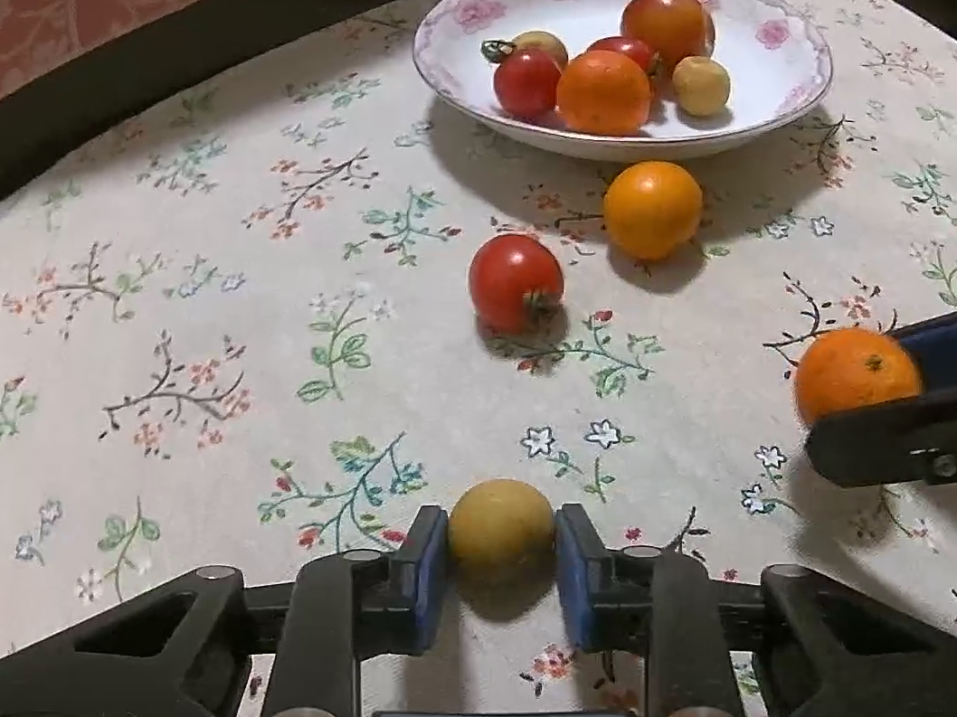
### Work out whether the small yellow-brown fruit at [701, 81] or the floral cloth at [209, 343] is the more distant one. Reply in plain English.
Farther: the small yellow-brown fruit

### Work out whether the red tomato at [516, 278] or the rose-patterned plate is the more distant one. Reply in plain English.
Farther: the rose-patterned plate

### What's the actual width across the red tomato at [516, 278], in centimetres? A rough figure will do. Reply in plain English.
Approximately 3 centimeters.

